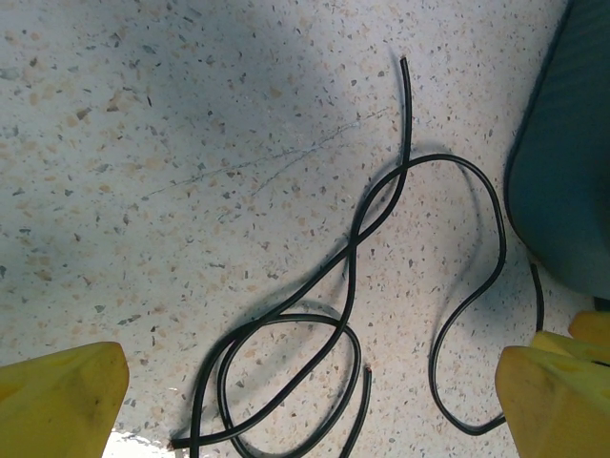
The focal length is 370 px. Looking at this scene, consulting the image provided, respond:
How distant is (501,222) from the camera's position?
0.233 m

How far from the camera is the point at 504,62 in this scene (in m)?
0.237

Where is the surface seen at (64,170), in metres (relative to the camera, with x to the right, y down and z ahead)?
(-0.074, -0.018, 0.113)

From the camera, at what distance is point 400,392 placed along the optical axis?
194mm

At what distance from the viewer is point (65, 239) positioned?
114 mm

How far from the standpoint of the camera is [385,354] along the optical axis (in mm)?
187

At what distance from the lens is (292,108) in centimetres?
15.5

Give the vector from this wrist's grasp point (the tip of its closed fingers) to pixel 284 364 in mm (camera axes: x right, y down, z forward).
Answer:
(-10, 23, 63)

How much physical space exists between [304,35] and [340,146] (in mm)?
49

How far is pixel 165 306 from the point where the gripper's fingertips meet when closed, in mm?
63

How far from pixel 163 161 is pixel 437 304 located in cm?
16.1

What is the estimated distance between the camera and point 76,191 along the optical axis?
11.5cm

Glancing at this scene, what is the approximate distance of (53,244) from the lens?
0.112 meters

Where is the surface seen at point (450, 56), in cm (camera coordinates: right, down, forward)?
(8.2, -9.7, 20.9)

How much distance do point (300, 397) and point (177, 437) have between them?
0.052 metres

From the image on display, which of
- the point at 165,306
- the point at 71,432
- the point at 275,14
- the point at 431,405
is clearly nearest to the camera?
the point at 71,432

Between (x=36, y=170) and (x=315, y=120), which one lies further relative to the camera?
(x=315, y=120)

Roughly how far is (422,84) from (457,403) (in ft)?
0.605

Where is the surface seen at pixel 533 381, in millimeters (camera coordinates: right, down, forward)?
(49, 33, 79)

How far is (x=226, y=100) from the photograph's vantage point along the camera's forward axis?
14.0cm

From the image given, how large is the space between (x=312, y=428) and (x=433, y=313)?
90 millimetres

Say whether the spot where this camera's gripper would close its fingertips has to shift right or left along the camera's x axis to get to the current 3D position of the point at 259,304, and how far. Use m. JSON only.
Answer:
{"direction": "left", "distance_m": 0.019}

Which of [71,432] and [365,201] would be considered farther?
[365,201]

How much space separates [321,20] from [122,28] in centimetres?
8.3

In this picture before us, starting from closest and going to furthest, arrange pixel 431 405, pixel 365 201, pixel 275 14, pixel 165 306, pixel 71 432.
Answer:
pixel 71 432
pixel 165 306
pixel 275 14
pixel 365 201
pixel 431 405

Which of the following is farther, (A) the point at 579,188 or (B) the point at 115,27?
(A) the point at 579,188

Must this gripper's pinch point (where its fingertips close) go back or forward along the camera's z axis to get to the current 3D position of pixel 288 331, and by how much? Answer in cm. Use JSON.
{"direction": "forward", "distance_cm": 6.3}
